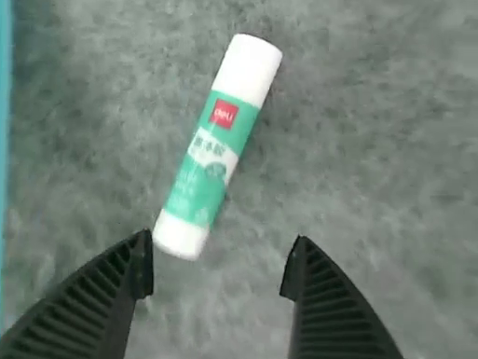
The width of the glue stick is twenty millimetres.
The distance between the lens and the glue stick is one hundred fifty-eight millimetres.
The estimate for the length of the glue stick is eighty-nine millimetres.
